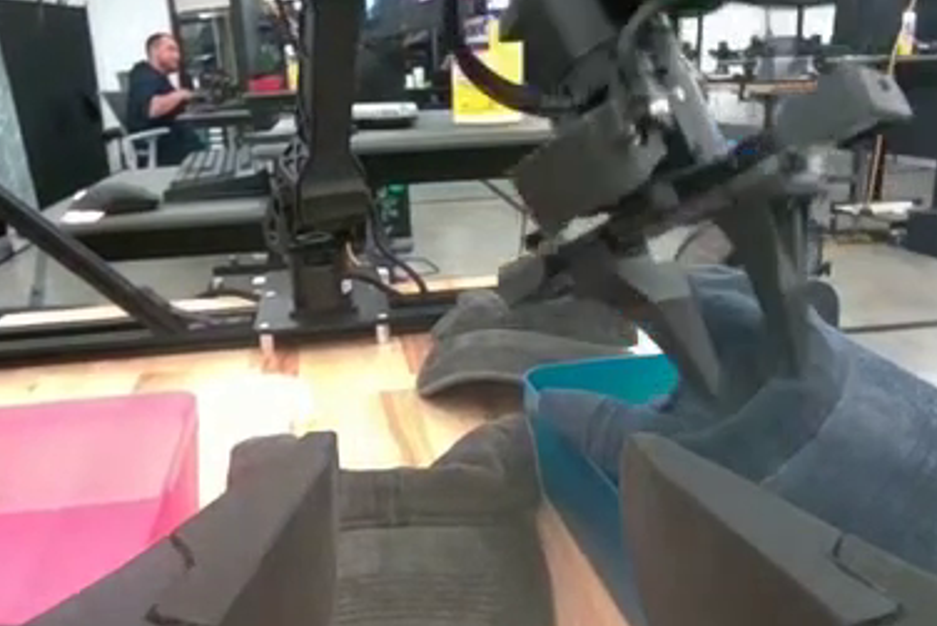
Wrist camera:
### fingertips to the hat near 868,447 under 0.45 m? Yes or no?
Yes

